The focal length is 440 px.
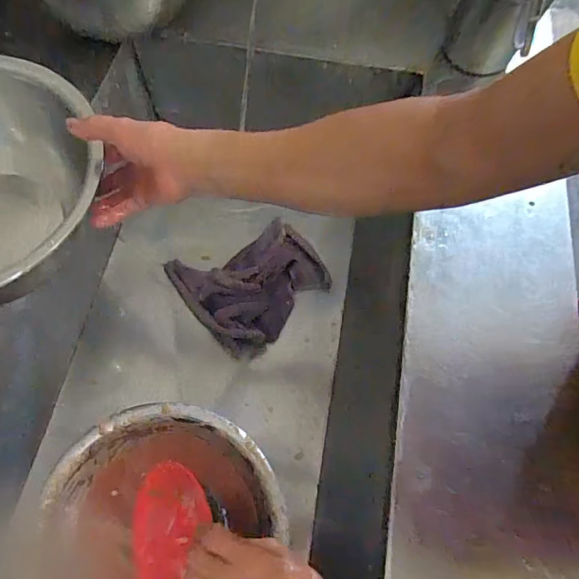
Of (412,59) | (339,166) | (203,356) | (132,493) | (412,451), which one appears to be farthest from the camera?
(203,356)

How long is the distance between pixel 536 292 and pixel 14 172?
27.29 inches

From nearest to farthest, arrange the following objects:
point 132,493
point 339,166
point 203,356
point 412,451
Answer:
point 339,166, point 412,451, point 132,493, point 203,356

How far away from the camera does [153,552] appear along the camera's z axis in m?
0.483

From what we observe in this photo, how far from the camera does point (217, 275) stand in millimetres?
695

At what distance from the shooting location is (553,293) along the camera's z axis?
23.06 inches

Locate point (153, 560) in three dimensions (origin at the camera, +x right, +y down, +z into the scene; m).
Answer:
(-0.166, 0.331, 0.479)

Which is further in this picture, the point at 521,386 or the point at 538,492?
the point at 521,386

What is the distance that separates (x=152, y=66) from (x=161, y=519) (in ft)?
2.341

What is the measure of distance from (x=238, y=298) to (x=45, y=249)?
312mm

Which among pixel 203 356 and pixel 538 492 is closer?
pixel 538 492

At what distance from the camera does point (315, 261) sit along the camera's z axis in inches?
29.57

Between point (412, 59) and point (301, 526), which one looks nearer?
point (301, 526)

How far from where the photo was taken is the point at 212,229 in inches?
29.90

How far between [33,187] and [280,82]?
0.429 meters

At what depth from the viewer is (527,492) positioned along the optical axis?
0.459 metres

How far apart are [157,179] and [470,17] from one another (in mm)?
579

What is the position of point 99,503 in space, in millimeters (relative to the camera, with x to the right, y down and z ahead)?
(-243, 275, 503)

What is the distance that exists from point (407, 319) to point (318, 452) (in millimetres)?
234

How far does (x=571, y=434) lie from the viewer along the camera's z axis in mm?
499

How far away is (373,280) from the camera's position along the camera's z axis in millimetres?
754

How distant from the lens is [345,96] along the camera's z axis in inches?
31.79

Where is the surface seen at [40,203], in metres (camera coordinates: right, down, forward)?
(-0.352, -0.119, 0.591)
